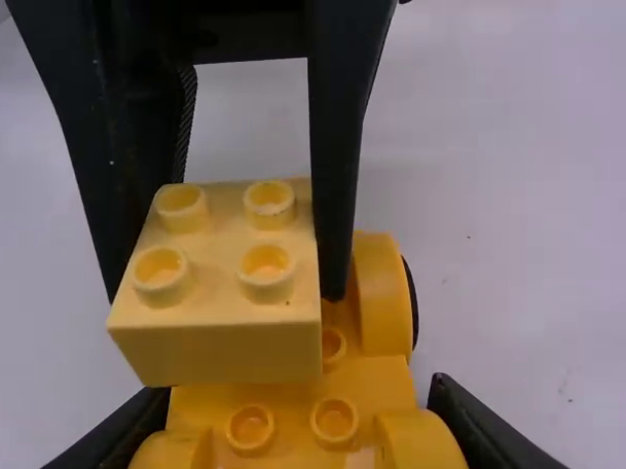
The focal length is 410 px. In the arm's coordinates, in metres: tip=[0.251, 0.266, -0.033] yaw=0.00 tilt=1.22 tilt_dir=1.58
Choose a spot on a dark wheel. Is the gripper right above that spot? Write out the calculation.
Dark wheel: pixel (414, 305)
Going straight down, the gripper lands at: (301, 399)
Error right in the picture ≈ 0.027 m
Error up in the picture ≈ 0.017 m
Picture right, in the arm's axes = (cos(yaw), sin(yaw)) = (cos(0.00), sin(0.00)) = (1.000, 0.000)
Picture up, in the arm's axes = (-sin(yaw), cos(yaw)) = (0.000, 1.000)
Move = error right × picture right + error up × picture up = 0.027 × (1.000, 0.000) + 0.017 × (0.000, 1.000) = (0.027, 0.017) m
New position = tip + move = (0.251, 0.266) + (0.027, 0.017) = (0.278, 0.283) m
Length of the move = √(0.027² + 0.017²) = 0.032 m
Lined up (within 0.02 m)? 0.032 ≥ 0.02, so no
